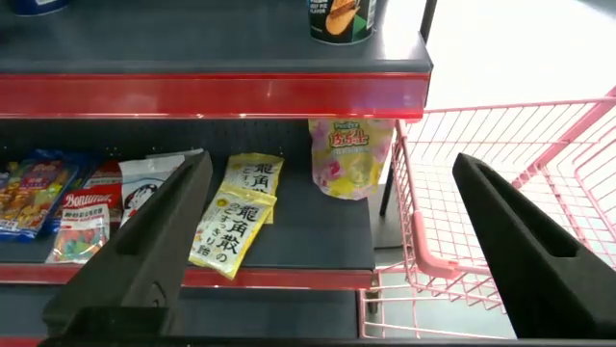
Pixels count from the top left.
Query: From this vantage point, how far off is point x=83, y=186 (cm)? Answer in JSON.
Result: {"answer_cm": 73.3}
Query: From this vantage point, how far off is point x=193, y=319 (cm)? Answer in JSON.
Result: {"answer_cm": 92.7}
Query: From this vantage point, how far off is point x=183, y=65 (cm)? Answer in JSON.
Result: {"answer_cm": 27.4}
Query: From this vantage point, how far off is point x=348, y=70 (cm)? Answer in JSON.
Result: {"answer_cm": 26.8}
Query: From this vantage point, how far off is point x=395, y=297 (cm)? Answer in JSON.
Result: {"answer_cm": 98.5}
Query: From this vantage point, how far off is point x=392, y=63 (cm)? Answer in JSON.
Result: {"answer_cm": 26.5}
